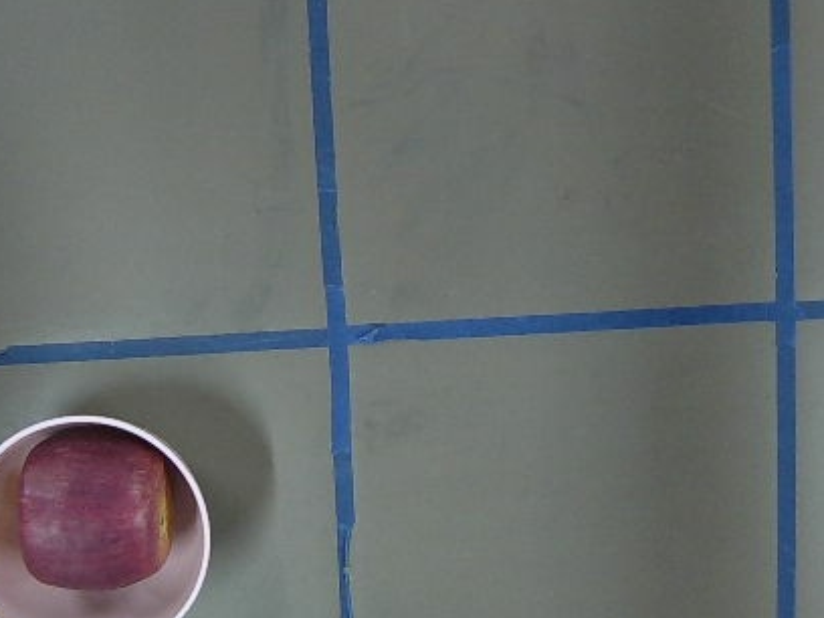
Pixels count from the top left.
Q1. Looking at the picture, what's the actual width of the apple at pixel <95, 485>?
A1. 0.072 m

